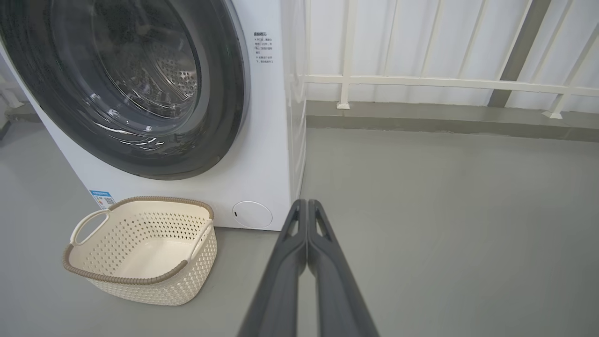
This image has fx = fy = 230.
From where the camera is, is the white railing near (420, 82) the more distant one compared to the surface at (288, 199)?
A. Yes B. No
A.
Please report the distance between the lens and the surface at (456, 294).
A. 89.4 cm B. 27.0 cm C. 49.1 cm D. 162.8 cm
C.
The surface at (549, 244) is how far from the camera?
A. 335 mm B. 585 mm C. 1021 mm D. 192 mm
B.
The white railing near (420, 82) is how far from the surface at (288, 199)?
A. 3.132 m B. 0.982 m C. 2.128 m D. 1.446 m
B.
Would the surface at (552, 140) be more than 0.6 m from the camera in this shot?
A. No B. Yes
B.
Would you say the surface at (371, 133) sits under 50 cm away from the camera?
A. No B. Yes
A.
